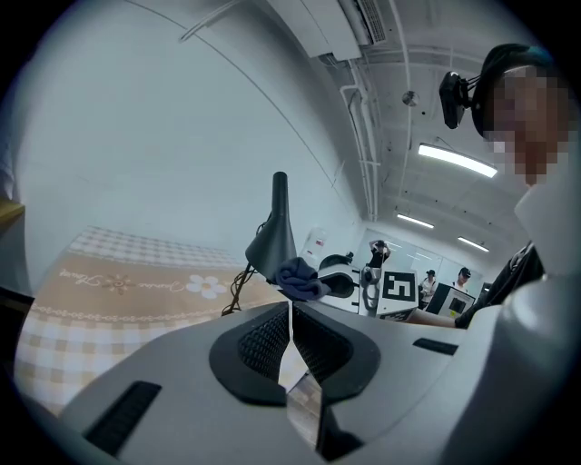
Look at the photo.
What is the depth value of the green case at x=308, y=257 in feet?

No green case in this image.

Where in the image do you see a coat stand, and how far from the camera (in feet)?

Can't see any coat stand.

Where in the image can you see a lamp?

x=273, y=237

